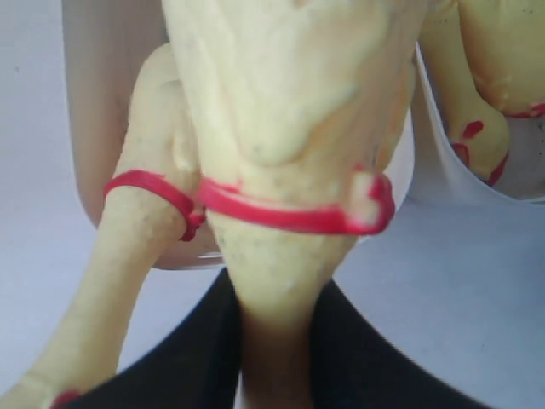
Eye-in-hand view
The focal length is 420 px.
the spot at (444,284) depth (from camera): 14 inches
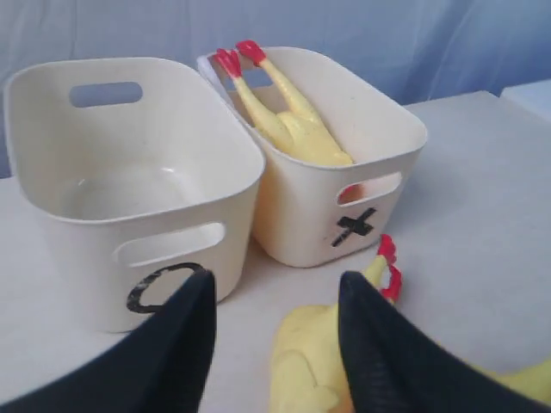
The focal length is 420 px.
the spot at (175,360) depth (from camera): 3 inches
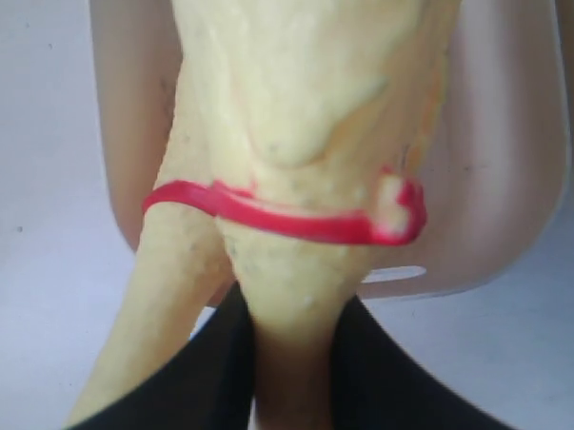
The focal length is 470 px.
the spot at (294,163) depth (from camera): 3 inches
